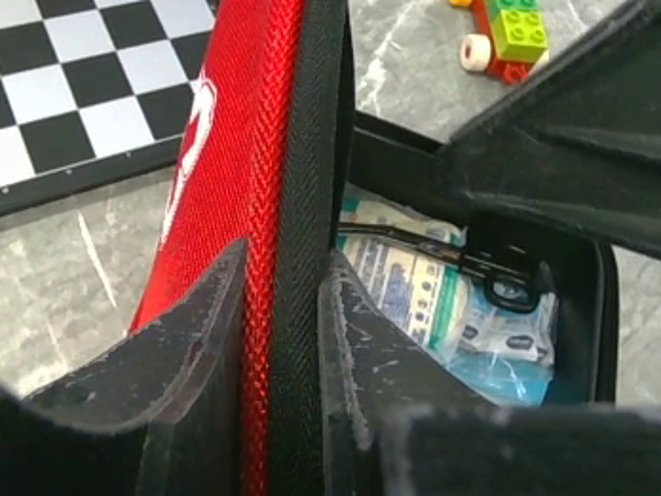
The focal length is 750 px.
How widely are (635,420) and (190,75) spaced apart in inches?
18.11

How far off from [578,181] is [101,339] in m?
0.30

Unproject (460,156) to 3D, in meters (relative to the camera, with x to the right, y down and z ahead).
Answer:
(0.035, -0.025, 0.202)

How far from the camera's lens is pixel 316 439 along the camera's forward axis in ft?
0.39

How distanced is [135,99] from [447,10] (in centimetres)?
26.6

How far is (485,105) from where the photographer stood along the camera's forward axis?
0.55m

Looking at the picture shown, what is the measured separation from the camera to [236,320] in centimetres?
11.0

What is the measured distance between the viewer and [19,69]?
0.44 metres

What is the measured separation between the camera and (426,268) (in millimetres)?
432

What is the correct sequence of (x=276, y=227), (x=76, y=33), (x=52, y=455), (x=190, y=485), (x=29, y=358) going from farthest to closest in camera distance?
(x=76, y=33) → (x=29, y=358) → (x=276, y=227) → (x=190, y=485) → (x=52, y=455)

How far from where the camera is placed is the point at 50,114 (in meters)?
0.43

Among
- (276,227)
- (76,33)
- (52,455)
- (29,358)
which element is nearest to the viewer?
(52,455)

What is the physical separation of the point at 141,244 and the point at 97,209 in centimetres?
3.4

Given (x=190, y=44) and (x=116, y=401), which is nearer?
(x=116, y=401)

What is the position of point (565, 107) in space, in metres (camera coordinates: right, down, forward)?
(0.059, -0.035, 0.184)

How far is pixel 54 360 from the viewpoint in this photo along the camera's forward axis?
1.313ft

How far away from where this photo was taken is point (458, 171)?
0.668ft

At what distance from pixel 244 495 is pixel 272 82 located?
0.07 m

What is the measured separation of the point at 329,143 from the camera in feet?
0.43

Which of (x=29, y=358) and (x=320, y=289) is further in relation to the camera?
(x=29, y=358)

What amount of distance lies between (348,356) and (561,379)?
350 mm

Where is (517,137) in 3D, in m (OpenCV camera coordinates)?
(0.049, -0.029, 0.193)

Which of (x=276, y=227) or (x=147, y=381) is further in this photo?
(x=276, y=227)
